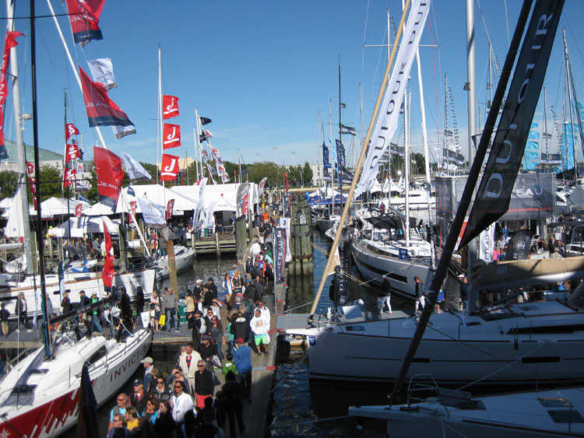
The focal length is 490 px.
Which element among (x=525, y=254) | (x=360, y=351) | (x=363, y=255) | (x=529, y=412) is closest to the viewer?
(x=529, y=412)

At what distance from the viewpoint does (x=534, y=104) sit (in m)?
5.09

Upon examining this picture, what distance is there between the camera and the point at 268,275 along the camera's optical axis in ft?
73.3

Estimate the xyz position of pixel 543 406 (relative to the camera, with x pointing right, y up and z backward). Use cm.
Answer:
(397, -297, -770)

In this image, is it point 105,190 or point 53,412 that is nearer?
point 53,412

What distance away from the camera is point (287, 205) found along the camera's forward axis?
48375 millimetres

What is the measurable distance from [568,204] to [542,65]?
28239 millimetres

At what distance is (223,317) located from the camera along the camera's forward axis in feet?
53.1

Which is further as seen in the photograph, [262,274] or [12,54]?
[262,274]

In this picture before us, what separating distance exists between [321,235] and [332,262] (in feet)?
127

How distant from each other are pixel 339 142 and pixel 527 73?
28285 millimetres

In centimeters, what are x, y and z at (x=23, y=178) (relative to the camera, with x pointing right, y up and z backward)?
(-846, 128, -1535)

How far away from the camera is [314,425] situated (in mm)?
10891

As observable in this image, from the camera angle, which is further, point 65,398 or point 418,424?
point 65,398

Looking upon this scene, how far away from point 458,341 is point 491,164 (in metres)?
6.82

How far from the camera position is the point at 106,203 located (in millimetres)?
15914

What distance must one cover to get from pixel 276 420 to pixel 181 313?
20.8 ft

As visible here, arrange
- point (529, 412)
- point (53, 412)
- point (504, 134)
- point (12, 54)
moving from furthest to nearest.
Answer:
point (12, 54), point (53, 412), point (529, 412), point (504, 134)

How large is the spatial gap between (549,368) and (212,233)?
3131 centimetres

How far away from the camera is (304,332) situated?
12094 mm

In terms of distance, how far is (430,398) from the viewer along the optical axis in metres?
8.25

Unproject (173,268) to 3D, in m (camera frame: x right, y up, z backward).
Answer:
(-5.11, -2.14, -20.94)

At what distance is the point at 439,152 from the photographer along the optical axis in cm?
4322
